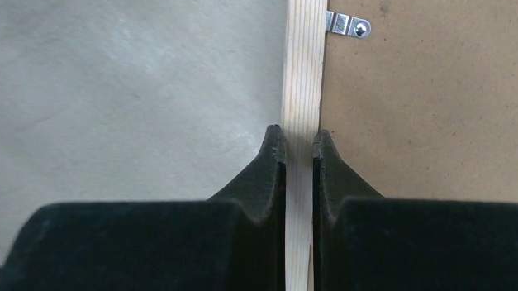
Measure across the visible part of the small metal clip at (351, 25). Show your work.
Real span ≈ 2.1 cm
Edges: (325, 20), (370, 30)
Span in the image = √((370 - 325)² + (30 - 20)²) = 46 px
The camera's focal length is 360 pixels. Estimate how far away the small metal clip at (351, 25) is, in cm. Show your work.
Depth = focal length × real span / span in the image = 360 × 2.1 / 46 = 16.4 cm
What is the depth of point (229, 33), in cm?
17.3
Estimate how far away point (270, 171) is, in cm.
9.6
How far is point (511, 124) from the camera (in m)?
0.178
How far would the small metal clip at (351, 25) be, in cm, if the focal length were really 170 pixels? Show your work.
Depth = focal length × real span / span in the image = 170 × 2.1 / 46 = 7.8 cm
